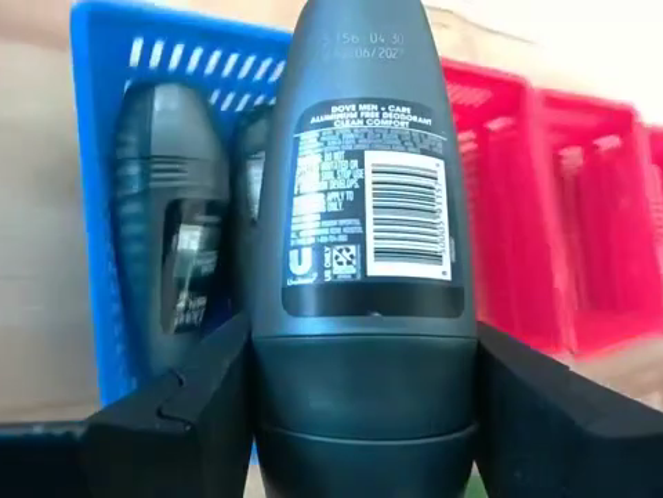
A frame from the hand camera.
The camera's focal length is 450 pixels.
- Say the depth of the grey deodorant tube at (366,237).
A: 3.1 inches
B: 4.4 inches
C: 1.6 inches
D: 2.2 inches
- A
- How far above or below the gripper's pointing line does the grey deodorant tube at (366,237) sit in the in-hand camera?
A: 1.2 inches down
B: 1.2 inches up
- B
